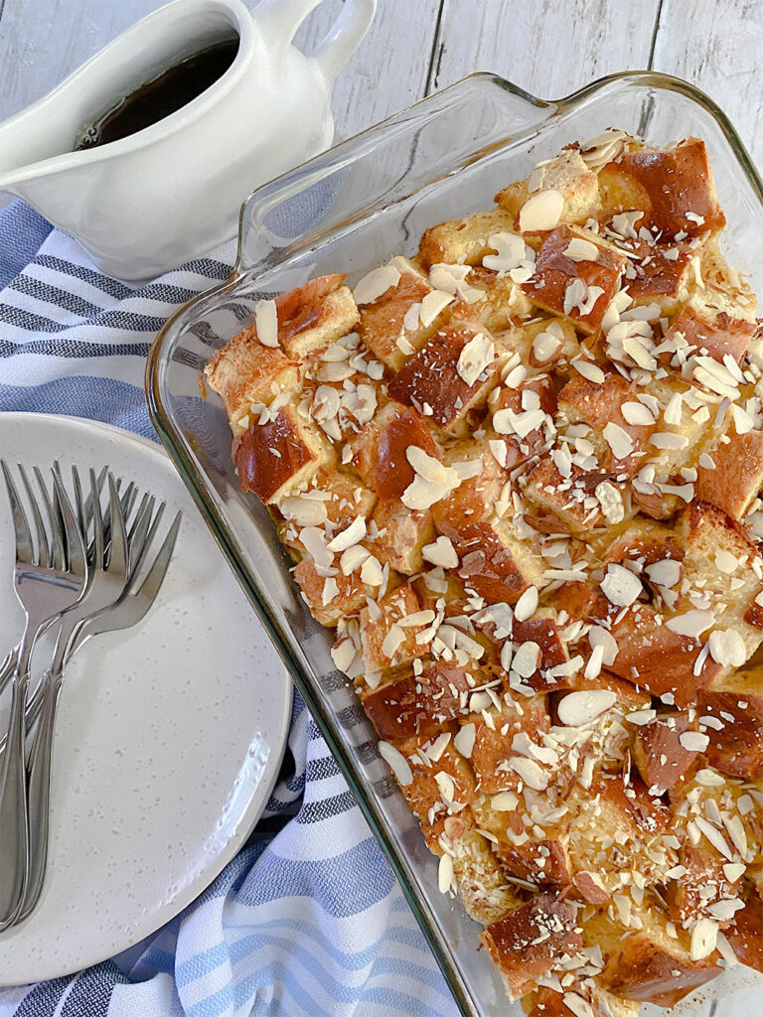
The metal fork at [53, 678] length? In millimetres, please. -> around 182 millimetres
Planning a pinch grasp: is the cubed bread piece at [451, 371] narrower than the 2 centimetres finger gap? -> no
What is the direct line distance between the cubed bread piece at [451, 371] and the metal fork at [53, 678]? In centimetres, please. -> around 21.8 centimetres
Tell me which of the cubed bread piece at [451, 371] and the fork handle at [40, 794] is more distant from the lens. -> the fork handle
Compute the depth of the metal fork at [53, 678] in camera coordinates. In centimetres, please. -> around 58.0 centimetres
